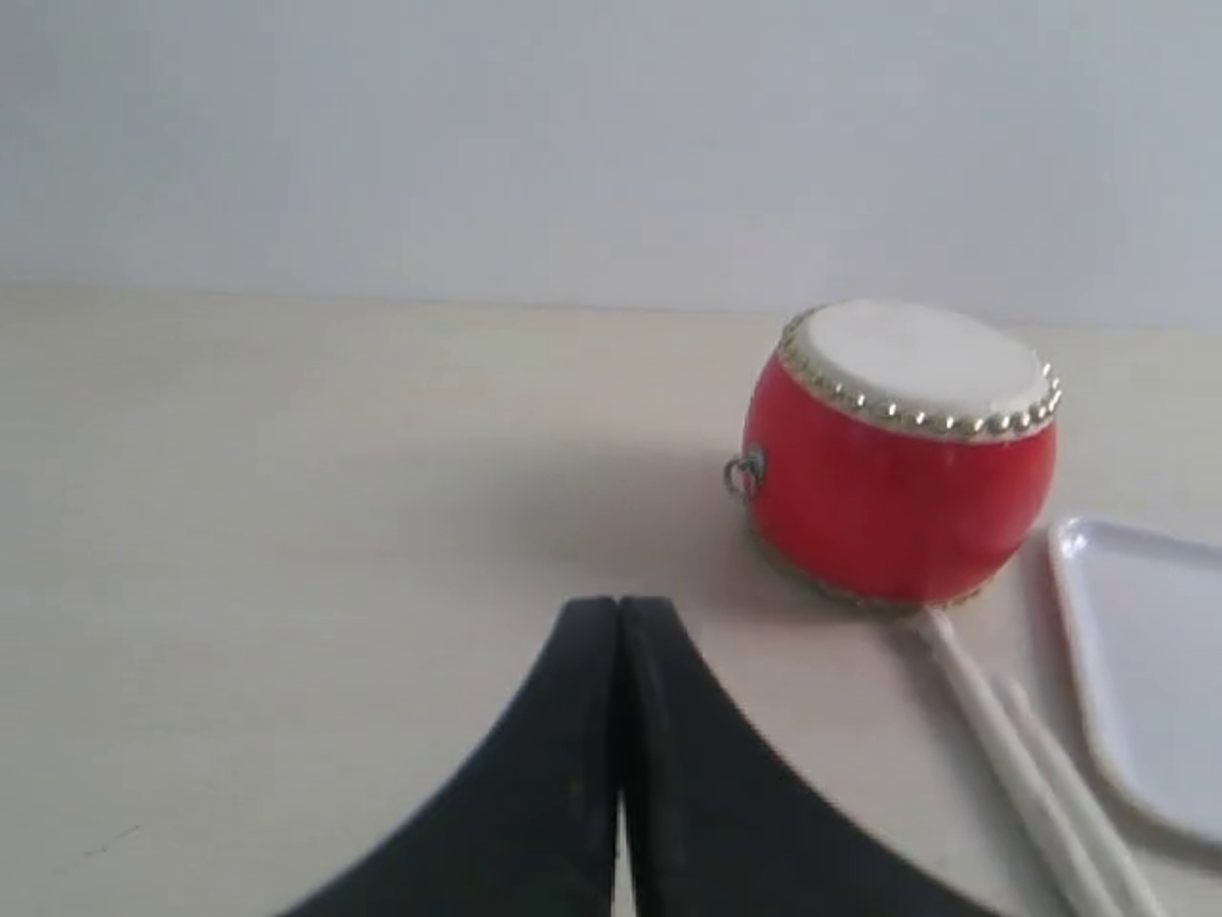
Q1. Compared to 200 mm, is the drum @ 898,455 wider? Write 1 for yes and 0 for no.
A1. 0

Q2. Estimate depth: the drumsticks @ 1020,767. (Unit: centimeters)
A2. The drumsticks @ 1020,767 sits about 35.9 cm away.

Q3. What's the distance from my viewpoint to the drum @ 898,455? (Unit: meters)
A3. I'd say 0.383 m.

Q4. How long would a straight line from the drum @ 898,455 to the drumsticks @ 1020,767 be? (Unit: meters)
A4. Looks like 0.125 m.

